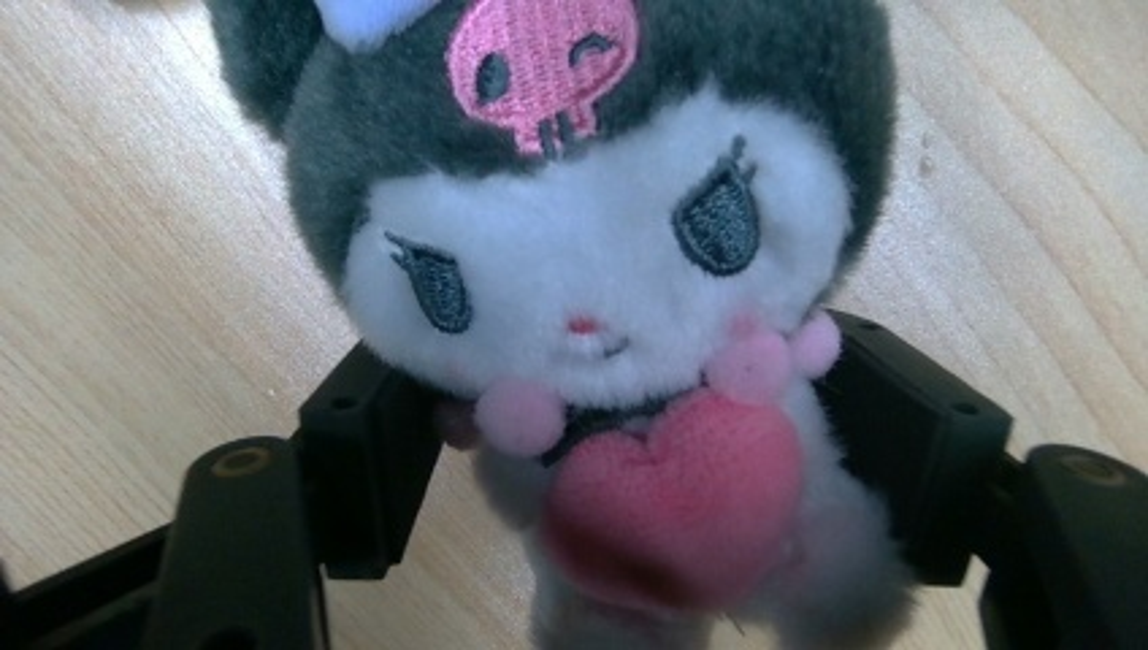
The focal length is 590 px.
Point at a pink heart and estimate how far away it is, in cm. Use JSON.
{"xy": [672, 505], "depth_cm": 5.7}
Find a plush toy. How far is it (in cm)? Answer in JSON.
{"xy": [588, 169], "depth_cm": 5.0}
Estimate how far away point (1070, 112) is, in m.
0.10
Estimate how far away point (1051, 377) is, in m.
0.11
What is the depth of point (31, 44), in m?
0.10
